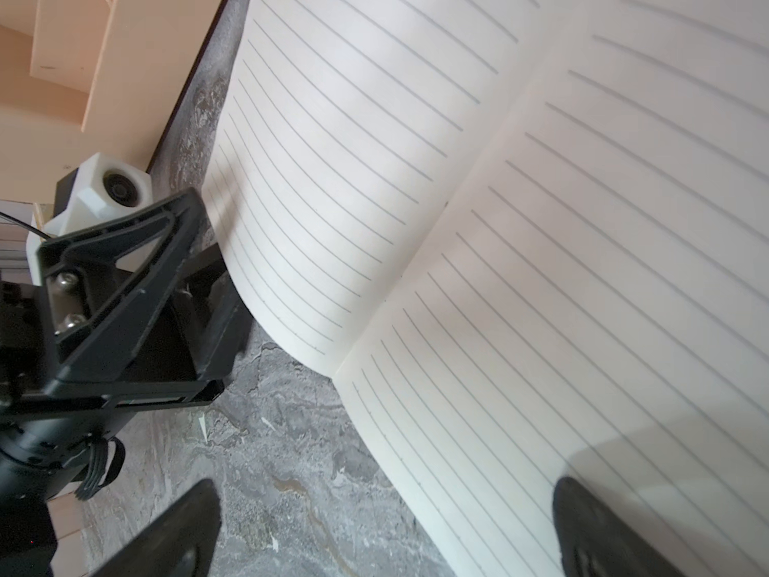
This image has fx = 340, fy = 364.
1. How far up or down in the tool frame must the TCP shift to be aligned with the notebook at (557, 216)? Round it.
Up: 7 centimetres.
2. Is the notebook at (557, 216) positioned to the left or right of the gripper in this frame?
Right.
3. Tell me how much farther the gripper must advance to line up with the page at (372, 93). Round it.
6 centimetres.
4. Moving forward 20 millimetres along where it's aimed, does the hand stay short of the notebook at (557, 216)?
Yes.
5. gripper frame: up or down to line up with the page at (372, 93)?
Up.
